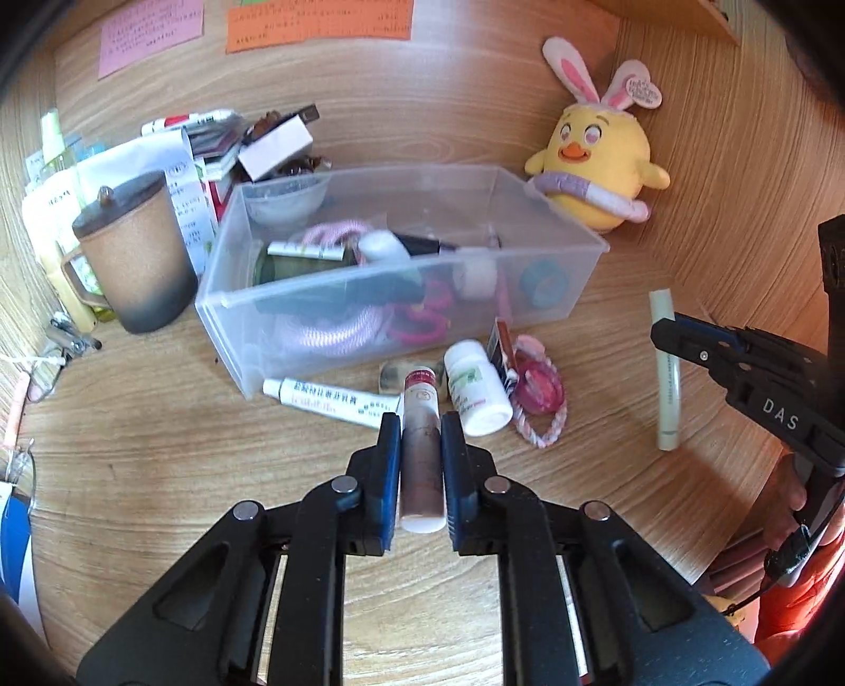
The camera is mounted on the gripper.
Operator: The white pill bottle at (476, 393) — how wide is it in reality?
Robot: My estimate is 28 mm.
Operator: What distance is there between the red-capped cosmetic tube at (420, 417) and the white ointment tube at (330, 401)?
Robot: The distance is about 72 mm.
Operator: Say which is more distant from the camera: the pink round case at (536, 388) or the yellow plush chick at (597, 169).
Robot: That's the yellow plush chick.
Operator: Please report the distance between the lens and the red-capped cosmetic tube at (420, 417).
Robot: Roughly 117 mm from the viewpoint.
